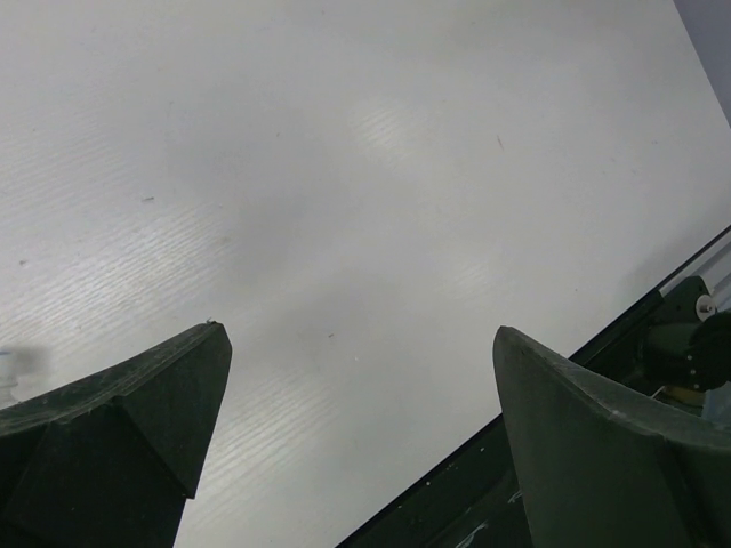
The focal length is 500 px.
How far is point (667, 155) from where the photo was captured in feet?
1.75

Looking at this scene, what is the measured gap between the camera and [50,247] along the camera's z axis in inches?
13.35

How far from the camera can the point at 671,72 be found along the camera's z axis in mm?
543

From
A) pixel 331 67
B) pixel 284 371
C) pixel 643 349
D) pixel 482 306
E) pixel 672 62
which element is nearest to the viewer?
pixel 284 371

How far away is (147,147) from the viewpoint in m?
0.36

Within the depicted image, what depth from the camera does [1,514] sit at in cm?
6.2

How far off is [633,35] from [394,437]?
489 millimetres

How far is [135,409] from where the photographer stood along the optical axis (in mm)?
93

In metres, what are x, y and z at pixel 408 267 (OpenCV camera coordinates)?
(0.037, -0.005, 0.424)

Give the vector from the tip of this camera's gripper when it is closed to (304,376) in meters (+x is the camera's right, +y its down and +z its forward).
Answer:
(-0.046, 0.062, 0.240)

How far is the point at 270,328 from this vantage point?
0.38 metres

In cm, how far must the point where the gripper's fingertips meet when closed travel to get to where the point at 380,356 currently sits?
26.6

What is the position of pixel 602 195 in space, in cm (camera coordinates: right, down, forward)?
(24.1, -7.9, 49.9)

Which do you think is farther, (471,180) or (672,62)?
(672,62)

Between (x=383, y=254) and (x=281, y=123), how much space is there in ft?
0.44

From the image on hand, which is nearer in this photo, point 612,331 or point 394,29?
point 394,29

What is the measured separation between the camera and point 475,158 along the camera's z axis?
0.45 meters

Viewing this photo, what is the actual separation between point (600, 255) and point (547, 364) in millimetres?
437

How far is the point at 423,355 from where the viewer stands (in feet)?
1.39

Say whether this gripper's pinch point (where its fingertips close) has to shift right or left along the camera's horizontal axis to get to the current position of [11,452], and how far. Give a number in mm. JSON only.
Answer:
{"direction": "left", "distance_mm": 43}

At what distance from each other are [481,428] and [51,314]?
1.151ft

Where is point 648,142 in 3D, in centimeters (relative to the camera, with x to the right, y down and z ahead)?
(30.3, -14.1, 52.4)

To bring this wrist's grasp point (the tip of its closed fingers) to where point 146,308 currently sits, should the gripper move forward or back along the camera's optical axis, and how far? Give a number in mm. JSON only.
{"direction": "forward", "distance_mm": 206}

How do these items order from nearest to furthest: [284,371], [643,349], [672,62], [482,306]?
[284,371] < [482,306] < [643,349] < [672,62]

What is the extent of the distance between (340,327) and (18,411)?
1.055 ft

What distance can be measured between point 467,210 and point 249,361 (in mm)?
229

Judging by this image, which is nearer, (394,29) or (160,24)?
(160,24)
